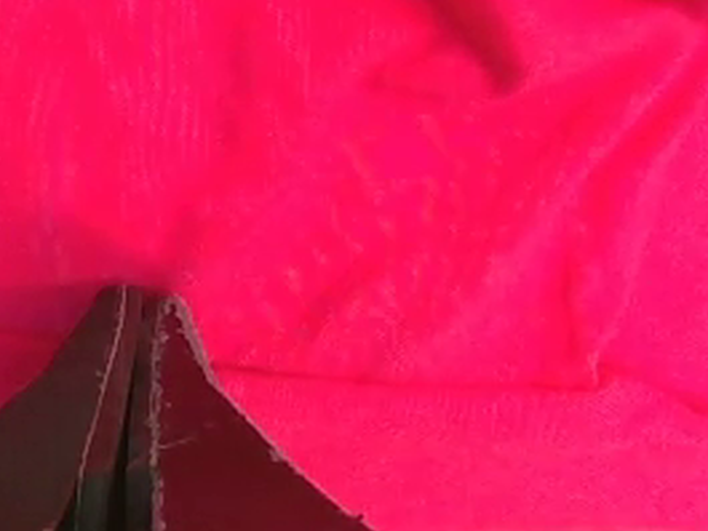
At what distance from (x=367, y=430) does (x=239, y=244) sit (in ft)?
0.13

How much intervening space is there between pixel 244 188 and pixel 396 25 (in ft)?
0.11

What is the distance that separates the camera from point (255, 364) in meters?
0.16

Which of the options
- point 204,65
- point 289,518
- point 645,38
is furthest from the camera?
point 645,38

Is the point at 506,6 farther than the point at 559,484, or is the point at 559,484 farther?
the point at 559,484

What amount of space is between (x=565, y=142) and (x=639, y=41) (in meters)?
0.02

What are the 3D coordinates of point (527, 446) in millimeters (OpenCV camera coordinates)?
(28, 30, 184)

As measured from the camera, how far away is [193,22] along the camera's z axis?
142mm

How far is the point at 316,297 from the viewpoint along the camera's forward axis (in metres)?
0.16

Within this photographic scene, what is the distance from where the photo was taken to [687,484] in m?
0.20

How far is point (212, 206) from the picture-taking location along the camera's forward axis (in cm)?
14.9

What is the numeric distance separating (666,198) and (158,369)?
104mm

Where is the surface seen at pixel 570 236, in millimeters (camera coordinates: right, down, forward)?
(34, -5, 176)

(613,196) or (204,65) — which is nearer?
(204,65)

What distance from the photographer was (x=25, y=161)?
5.36 inches

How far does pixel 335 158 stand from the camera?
157mm

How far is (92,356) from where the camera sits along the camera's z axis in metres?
0.11

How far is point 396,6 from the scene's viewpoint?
0.15m

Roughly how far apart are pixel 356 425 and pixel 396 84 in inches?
2.18

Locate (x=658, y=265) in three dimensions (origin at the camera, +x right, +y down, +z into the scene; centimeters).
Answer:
(5.1, -0.1, 18.6)

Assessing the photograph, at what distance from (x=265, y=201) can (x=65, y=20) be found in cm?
4.0

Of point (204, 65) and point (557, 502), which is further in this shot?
point (557, 502)

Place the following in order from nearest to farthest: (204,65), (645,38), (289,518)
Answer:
(289,518), (204,65), (645,38)
